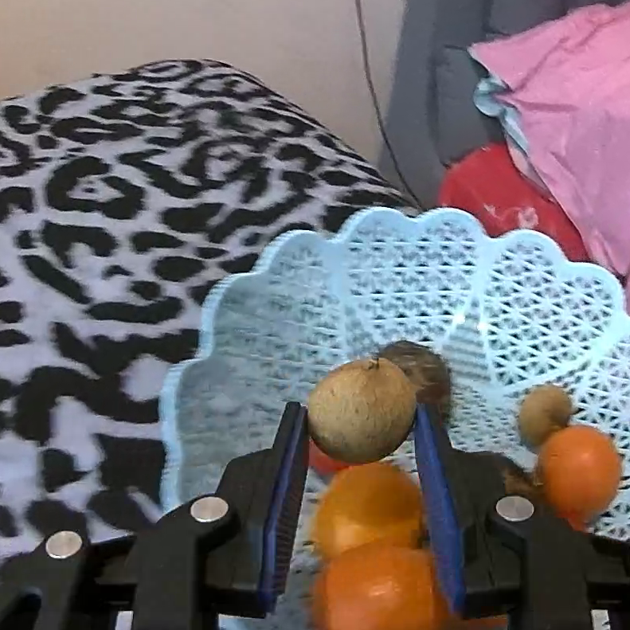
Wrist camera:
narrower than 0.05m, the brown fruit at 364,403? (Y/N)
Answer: Y
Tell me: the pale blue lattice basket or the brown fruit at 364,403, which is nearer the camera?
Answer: the brown fruit
